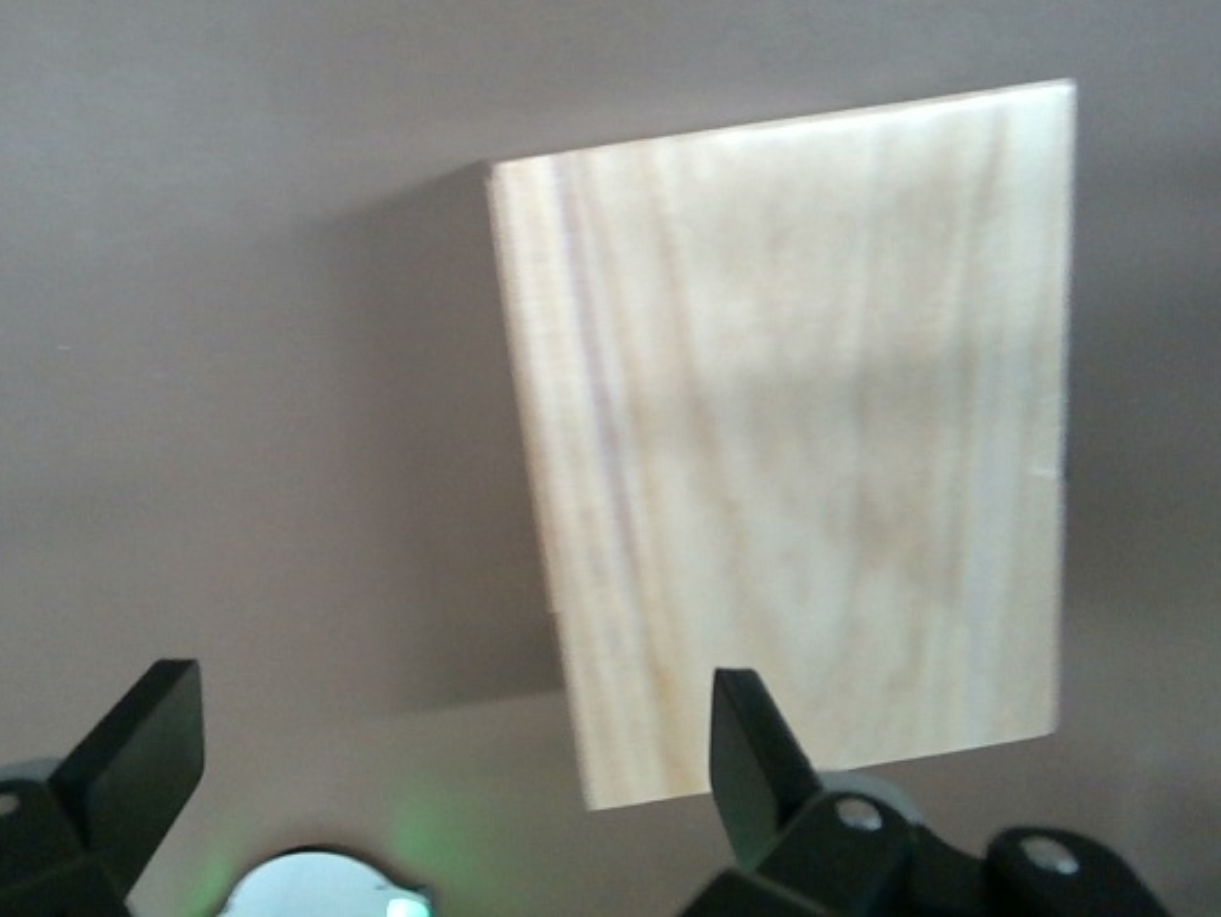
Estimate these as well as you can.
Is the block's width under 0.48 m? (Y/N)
Y
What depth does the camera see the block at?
The block sits about 0.401 m away.
